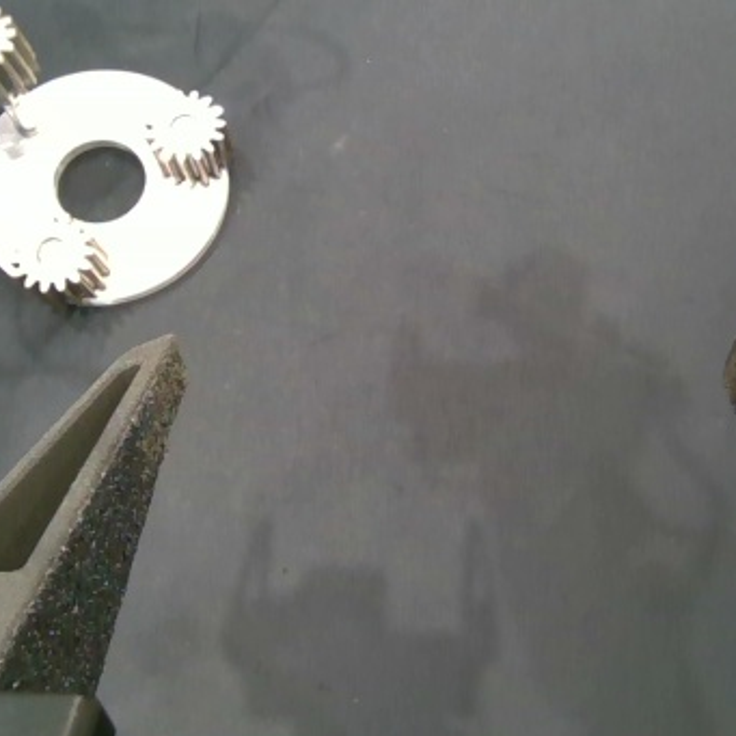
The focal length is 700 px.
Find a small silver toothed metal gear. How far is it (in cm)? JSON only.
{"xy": [61, 268], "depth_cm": 36.5}
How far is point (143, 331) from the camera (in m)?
0.371
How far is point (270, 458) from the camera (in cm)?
36.0
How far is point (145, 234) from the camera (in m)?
0.375
